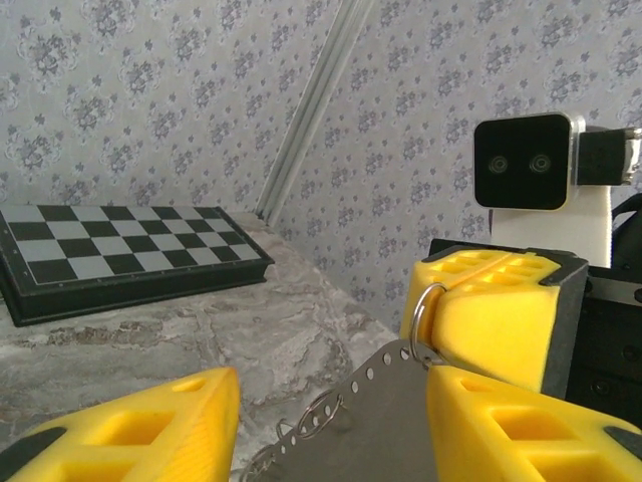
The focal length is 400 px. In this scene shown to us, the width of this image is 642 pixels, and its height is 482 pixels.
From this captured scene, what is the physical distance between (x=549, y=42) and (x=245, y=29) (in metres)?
0.49

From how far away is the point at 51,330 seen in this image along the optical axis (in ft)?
1.38

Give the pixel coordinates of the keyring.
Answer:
(425, 323)

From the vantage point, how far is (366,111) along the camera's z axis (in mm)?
803

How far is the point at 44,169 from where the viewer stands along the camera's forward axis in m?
0.54

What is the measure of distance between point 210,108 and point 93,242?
1.025ft

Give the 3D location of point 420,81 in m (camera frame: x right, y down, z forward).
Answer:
(0.178, -0.299, 0.735)

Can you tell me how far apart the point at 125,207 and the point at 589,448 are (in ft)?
2.18

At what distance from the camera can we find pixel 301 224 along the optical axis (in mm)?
925

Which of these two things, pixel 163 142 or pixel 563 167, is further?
pixel 163 142

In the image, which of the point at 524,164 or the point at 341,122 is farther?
the point at 341,122

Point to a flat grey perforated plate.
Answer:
(401, 422)

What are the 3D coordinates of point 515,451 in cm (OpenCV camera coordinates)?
(2.8, 3.1, 5.7)

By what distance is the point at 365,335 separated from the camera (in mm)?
677

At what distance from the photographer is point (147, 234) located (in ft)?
1.90

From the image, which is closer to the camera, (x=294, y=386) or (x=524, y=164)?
(x=524, y=164)

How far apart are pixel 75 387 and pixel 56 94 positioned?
14.46 inches

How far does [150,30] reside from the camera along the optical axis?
54.4 centimetres

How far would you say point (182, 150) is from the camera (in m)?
0.70
